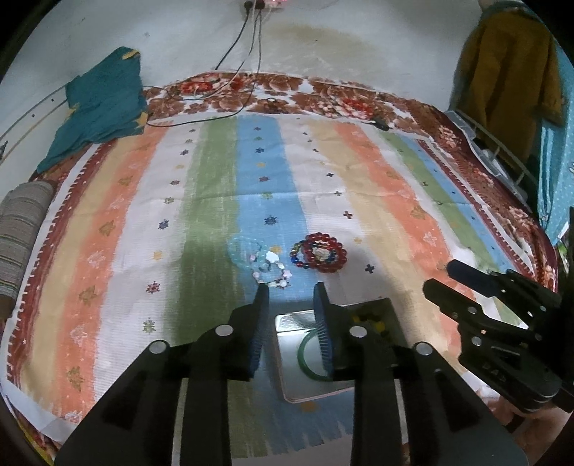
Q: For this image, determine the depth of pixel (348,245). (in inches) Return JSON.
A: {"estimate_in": 14.3}
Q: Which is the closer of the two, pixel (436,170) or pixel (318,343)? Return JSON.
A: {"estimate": "pixel (318,343)"}
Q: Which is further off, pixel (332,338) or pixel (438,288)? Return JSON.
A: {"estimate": "pixel (438,288)"}
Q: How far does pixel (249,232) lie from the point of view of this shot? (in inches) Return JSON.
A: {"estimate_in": 13.9}
